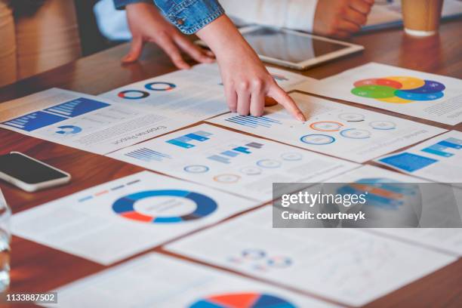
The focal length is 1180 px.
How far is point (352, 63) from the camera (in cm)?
205.1
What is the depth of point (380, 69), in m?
2.005
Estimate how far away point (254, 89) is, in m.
1.770
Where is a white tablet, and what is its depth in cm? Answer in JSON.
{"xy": [294, 47], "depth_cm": 212.7}
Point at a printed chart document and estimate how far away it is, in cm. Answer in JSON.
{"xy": [232, 160], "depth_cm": 161.9}
